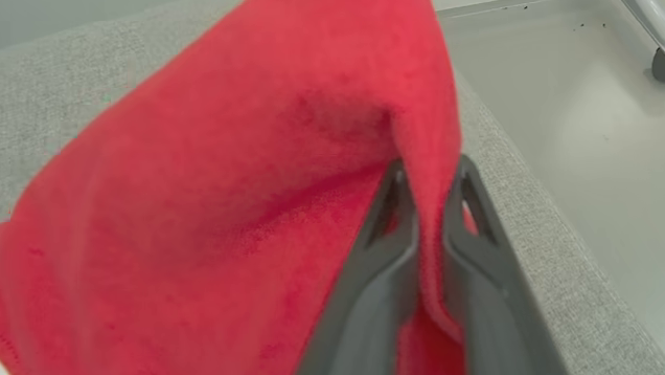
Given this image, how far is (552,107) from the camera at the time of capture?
66.8 cm

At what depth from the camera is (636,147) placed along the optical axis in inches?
24.69

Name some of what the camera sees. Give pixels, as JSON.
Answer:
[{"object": "garment", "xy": [245, 224]}]

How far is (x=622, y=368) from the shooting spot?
0.203 meters

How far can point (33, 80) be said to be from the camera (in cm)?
33.4

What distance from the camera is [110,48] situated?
1.143 ft
